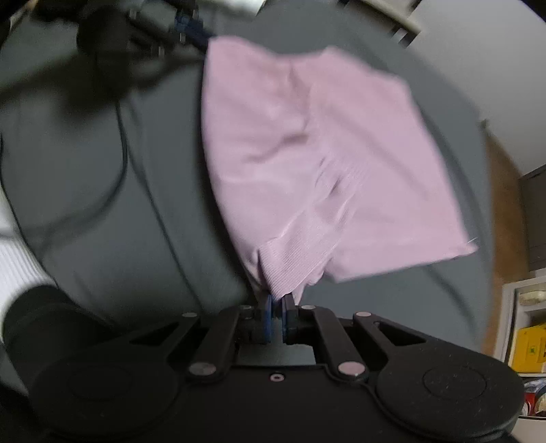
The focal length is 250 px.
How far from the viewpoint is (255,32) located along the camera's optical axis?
259 mm

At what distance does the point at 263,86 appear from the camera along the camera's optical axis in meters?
0.199

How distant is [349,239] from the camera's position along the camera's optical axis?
0.605 ft

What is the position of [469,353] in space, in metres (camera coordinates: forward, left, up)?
(0.056, -0.060, -0.036)

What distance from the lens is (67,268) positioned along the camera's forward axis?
0.141 m

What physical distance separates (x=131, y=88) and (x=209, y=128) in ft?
0.381

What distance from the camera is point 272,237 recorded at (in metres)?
0.157

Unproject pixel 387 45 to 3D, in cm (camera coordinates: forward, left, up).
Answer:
(35.0, -21.5, 37.6)

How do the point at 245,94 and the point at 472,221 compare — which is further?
the point at 472,221

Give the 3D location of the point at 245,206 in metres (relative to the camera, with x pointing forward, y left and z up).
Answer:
(0.160, 0.020, 0.021)

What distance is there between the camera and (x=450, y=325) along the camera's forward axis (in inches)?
8.75

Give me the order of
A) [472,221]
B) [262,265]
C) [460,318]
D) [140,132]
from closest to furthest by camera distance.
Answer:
[262,265] < [140,132] < [460,318] < [472,221]

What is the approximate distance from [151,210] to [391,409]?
0.186m

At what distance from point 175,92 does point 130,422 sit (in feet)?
0.844

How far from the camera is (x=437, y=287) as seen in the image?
227mm

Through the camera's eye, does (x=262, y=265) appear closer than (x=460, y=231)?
Yes

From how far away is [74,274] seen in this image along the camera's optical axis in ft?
0.466

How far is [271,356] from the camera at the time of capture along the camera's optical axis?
0.142 meters

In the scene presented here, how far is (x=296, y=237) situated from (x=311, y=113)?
0.119 meters

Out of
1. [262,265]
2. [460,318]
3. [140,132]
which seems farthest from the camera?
[460,318]

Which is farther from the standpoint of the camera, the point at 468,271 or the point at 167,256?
the point at 468,271

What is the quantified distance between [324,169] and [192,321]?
0.151m

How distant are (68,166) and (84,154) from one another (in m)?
0.019
